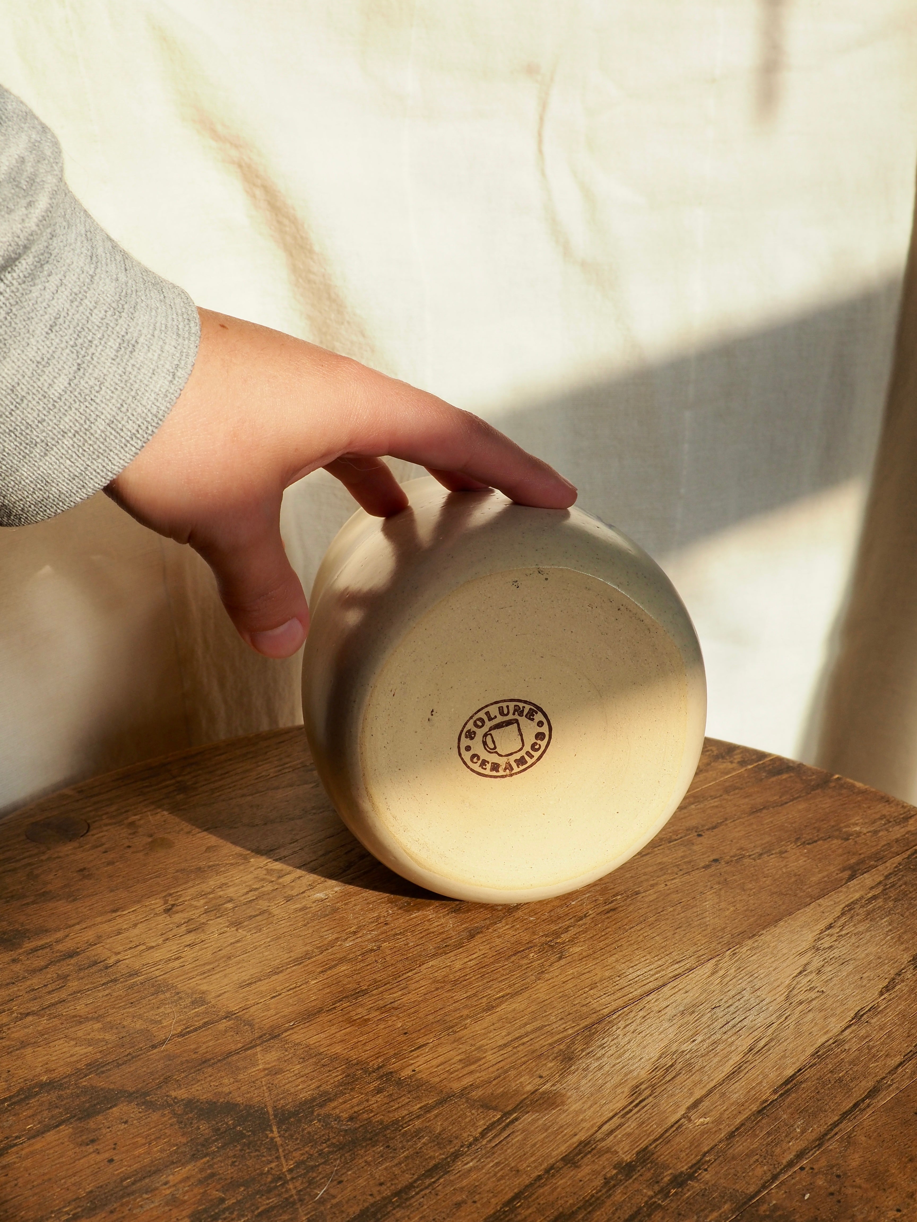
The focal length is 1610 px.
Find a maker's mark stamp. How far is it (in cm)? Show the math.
Position in the image: (504, 738)
Edges: (459, 758), (549, 720)
Span in the image = √((549 − 459)² + (758 − 720)²) = 98 px
Physical span ≈ 2.6 cm
Depth = focal length × physical span / span in the image = 1610 × 2.6 / 98 = 42.7 cm
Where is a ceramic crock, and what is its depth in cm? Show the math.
Position in the image: (498, 692)
Edges: (355, 516), (630, 853)
Span in the image = √((630 − 355)² + (853 − 516)²) = 435 px
Physical span ≈ 11.7 cm
Depth = focal length × physical span / span in the image = 1610 × 11.7 / 435 = 43.3 cm
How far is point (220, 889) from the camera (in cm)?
46.3
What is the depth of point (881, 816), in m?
0.492
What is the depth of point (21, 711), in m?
0.575
